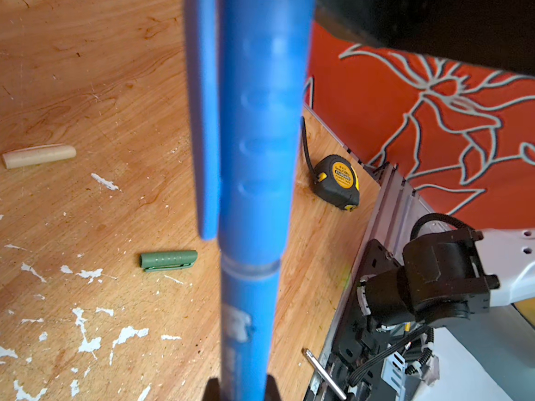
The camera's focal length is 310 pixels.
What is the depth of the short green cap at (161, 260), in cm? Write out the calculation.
Actual span ≈ 5.6 cm
Edge pixels: (140, 262), (197, 258)
Span in the image = √((197 - 140)² + (262 - 258)²) = 57 px
Distance = focal length · actual span / span in the image = 310 · 5.6 / 57 = 30.5 cm
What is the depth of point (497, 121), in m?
0.506
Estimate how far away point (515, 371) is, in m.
0.537
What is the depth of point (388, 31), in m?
0.094
